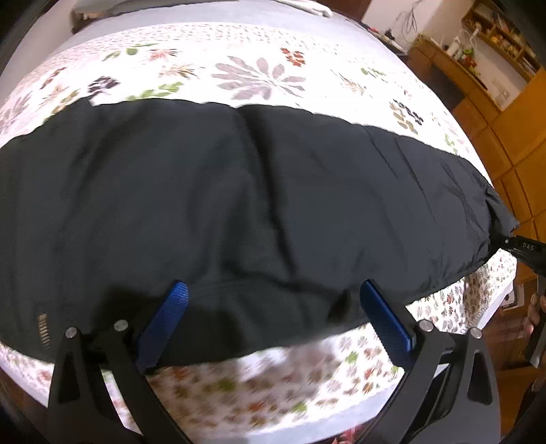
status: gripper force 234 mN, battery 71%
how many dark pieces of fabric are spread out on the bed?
there's one dark piece of fabric spread out there.
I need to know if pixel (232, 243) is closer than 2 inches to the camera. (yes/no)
no
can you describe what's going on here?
a dark piece of fabric, maybe a garment, is spread across a bed with a white cover printed with colorful flowers and leaves. black gripper fingers with blue pads reach in from the bottom, and another gripper at the right is holding the edge of the fabric. there's some wooden furniture in the top right corner.
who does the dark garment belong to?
i can't tell who owns it from a photo.
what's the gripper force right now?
the gripper force is 234 mN.
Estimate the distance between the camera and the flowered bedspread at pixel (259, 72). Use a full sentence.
From the lens, the flowered bedspread at pixel (259, 72) is about 11.6 inches away.
